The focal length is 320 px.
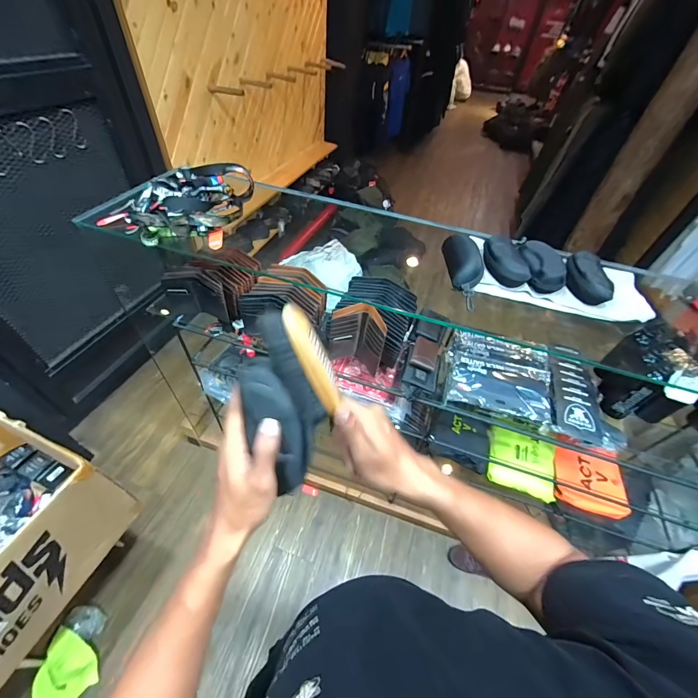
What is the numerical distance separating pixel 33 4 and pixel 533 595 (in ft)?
6.13

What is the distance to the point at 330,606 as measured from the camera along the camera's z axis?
1.328 feet

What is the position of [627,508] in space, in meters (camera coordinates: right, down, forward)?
(0.802, 0.460, 0.924)

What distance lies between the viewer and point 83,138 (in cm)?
120.0

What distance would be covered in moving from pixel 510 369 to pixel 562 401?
0.492 ft

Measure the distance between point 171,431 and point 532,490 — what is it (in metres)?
1.61

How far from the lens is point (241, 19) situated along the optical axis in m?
1.71

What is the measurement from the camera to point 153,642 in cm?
29.6

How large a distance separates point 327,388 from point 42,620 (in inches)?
41.36

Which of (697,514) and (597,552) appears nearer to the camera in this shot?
(697,514)

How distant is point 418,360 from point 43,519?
922 mm

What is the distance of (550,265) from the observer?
2.188 ft

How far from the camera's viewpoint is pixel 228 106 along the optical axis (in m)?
1.80

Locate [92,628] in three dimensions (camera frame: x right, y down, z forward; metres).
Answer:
(-0.853, 0.931, 1.066)

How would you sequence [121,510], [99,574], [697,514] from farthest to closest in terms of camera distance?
1. [99,574]
2. [697,514]
3. [121,510]

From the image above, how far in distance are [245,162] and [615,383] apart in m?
2.20

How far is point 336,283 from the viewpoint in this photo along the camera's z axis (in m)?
2.12

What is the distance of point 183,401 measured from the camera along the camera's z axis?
56.12 inches

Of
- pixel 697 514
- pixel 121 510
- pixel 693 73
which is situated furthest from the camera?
pixel 693 73

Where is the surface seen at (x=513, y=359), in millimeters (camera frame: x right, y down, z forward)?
(460, 31, 896)

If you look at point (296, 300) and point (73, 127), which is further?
point (73, 127)

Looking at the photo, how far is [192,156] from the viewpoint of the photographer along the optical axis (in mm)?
1659

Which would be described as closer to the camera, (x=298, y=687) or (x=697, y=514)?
(x=298, y=687)
